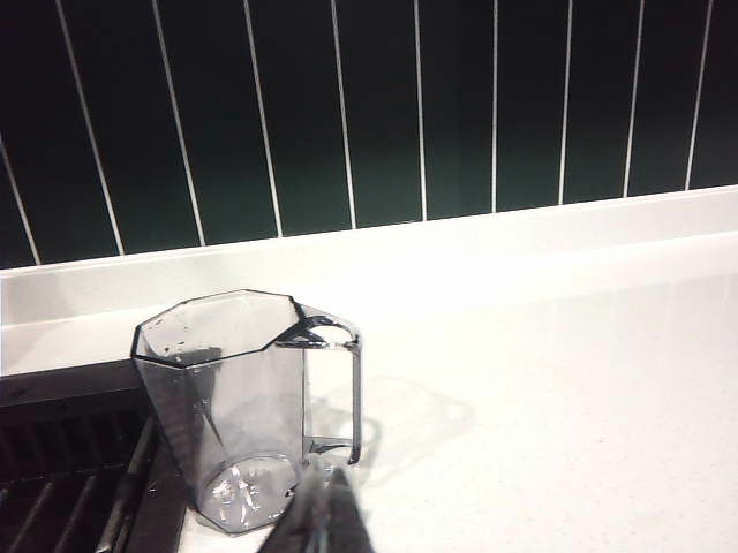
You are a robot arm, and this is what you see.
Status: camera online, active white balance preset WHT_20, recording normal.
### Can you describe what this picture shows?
A transparent faceted pitcher with a handle stands on a white counter beside a black rack or tray, in front of a dark wall with light lines.

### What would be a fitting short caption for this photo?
Clear faceted pitcher on a white counter

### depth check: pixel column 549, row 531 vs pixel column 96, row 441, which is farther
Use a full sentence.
As for pixel column 549, row 531 and pixel column 96, row 441, the farther away is pixel column 96, row 441.

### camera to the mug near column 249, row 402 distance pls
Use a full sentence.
Along the camera's viewing axis, the mug near column 249, row 402 is 23 centimetres out.

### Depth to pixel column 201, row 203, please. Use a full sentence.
The distance from the camera to pixel column 201, row 203 is 52 centimetres.

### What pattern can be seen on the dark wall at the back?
It has thin, light, roughly vertical lines spaced across it.

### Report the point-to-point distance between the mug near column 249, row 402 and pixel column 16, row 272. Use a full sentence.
The distance of the mug near column 249, row 402 from pixel column 16, row 272 is about 40 centimetres.

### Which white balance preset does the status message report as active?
WHT_20

